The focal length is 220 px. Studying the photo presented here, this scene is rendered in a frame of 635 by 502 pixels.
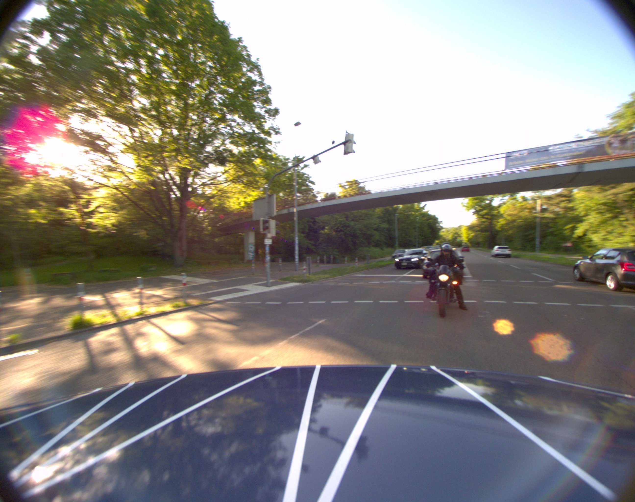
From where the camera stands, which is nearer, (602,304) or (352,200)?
(602,304)

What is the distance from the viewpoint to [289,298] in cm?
819

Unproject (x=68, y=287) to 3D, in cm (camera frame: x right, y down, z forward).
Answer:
(-1224, 166, 1092)

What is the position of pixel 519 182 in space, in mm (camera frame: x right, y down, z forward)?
(11937, -4218, 13243)

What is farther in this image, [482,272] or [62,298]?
[482,272]

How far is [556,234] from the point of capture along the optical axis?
1280 inches

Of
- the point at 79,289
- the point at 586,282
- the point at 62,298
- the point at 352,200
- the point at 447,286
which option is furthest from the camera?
the point at 352,200

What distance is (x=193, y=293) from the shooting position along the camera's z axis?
30.1 feet

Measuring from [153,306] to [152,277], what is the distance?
27.7 feet

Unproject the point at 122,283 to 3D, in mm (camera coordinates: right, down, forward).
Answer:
(-10470, 1625, 11920)

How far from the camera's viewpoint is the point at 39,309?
713 centimetres

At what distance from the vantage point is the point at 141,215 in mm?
18721

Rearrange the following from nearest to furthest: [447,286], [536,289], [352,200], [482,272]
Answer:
[447,286] < [536,289] < [482,272] < [352,200]

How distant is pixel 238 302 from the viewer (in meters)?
7.88

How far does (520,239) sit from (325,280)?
47494 millimetres

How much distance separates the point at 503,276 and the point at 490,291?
14.8 feet

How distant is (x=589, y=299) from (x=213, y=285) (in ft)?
45.9

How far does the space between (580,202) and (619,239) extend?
493 cm

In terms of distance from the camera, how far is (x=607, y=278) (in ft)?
25.3

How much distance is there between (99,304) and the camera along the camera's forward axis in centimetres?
760

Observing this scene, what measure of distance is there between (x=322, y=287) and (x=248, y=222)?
17491 millimetres

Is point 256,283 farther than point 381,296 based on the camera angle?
Yes

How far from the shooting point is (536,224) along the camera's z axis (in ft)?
128
